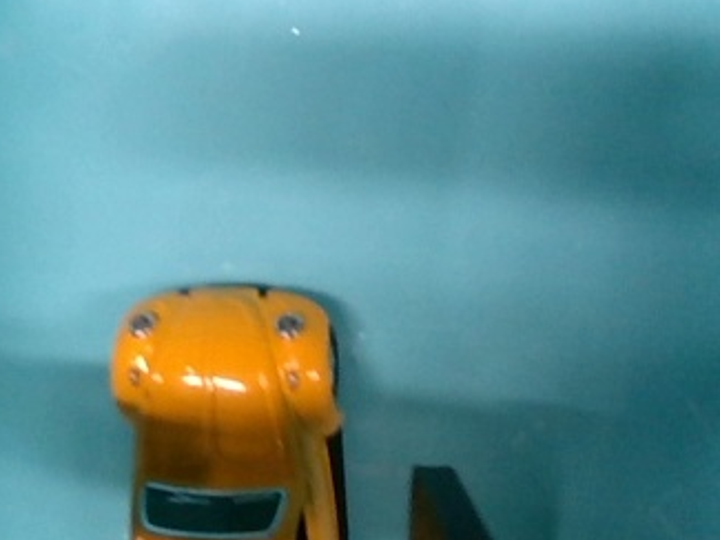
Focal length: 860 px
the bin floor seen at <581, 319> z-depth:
20.0 cm.
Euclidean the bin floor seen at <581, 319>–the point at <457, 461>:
4.5 cm.
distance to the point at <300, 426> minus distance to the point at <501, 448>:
-3.0 cm.
